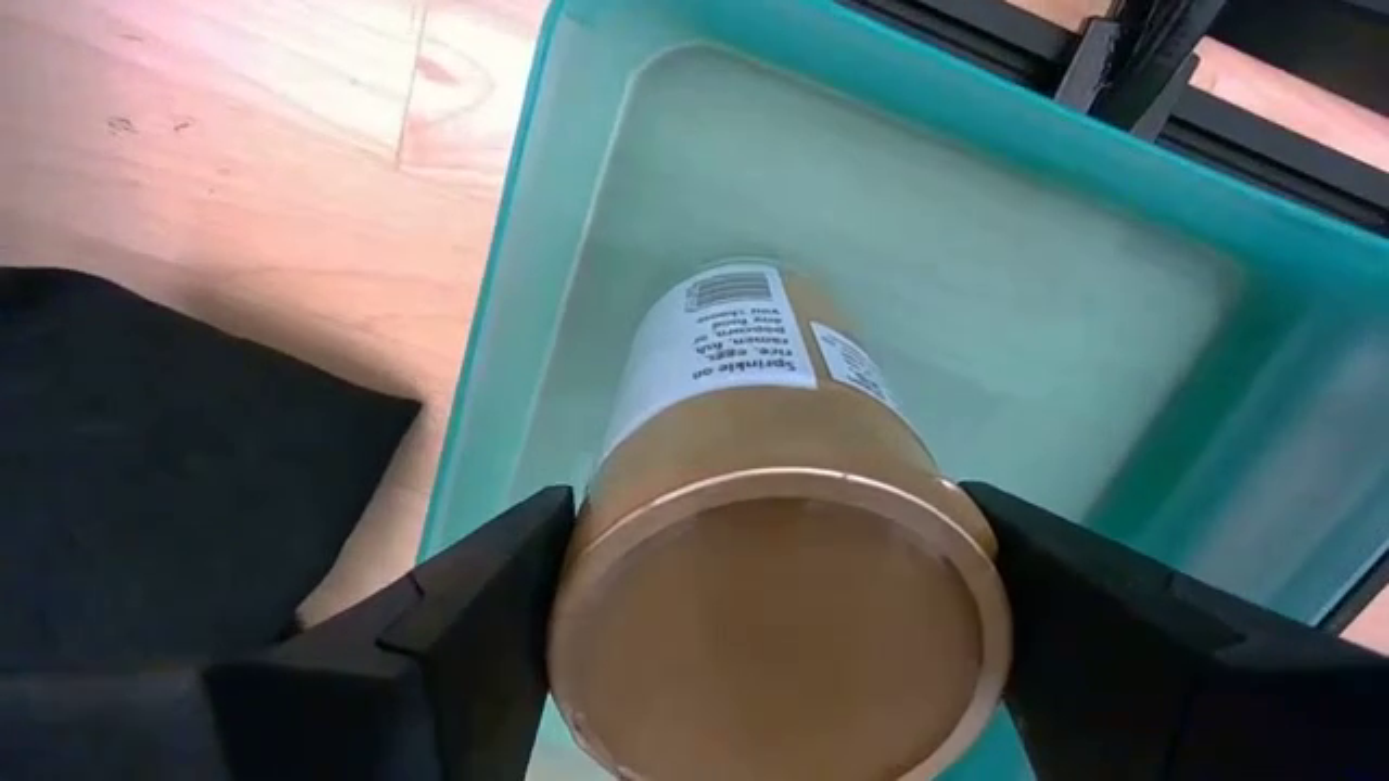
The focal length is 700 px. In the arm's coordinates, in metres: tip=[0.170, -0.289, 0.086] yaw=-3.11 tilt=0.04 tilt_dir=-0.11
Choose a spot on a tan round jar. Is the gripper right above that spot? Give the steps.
Tan round jar: at (771, 554)
Where the gripper would land: (765, 513)
Gap right in the image ≈ -0.001 m
Gap up in the image ≈ 0.006 m (measured parallel to the ground, though from here the point appears below the landing spot)
Image right, in the arm's axes = (cos(yaw), sin(yaw)) = (cos(-3.11), sin(-3.11)) = (-1.000, -0.032)
Image up, in the arm's axes = (-sin(yaw), cos(yaw)) = (0.032, -1.000)
Move = gap right · image right + gap up · image up = -0.001 · (-1.000, -0.032) + 0.006 · (0.032, -1.000) = (0.001, -0.006) m
Goal = tip + move = (0.170, -0.289) + (0.001, -0.006) = (0.171, -0.295) m
Length of the move = √(0.001² + (-0.006)²) = 0.006 m
Lined up (within 0.02 m)? 0.006 < 0.02, so yes
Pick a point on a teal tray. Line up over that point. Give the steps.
Teal tray: at (1042, 285)
Where the gripper would land: (765, 513)
Gap right in the image ≈ 0.078 m
Gap up in the image ≈ 0.019 m
Image right, in the arm's axes = (cos(yaw), sin(yaw)) = (cos(-3.11), sin(-3.11)) = (-1.000, -0.032)
Image up, in the arm's axes = (-sin(yaw), cos(yaw)) = (0.032, -1.000)
Move = gap right · image right + gap up · image up = 0.078 · (-1.000, -0.032) + 0.019 · (0.032, -1.000) = (-0.077, -0.021) m
Goal = tip + move = (0.170, -0.289) + (-0.077, -0.021) = (0.093, -0.310) m
Length of the move = √((-0.077)² + (-0.021)²) = 0.080 m
Lined up before the move (within 0.02 m)? 0.080 ≥ 0.02, so no
